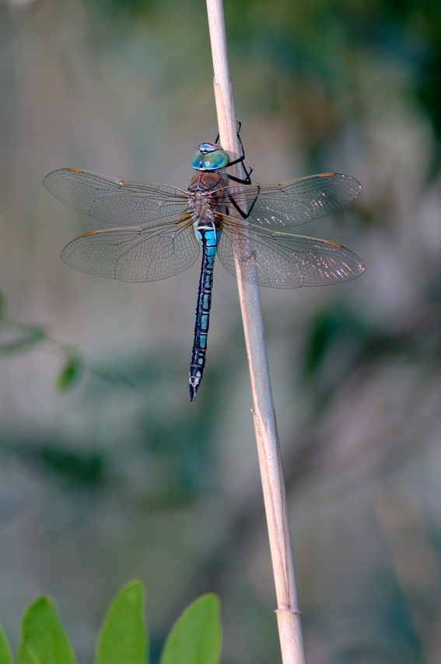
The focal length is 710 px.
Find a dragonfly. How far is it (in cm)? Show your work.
Pixel: (207, 227)
Edge pixels: (46, 187), (361, 262)
Span in the image = √((361 − 46)² + (262 − 187)²) = 324 px
Physical span ≈ 8.7 cm
Depth = focal length × physical span / span in the image = 710 × 8.7 / 324 = 19.1 cm
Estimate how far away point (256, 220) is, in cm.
19.1
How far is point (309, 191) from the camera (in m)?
0.190
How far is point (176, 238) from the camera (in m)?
0.204
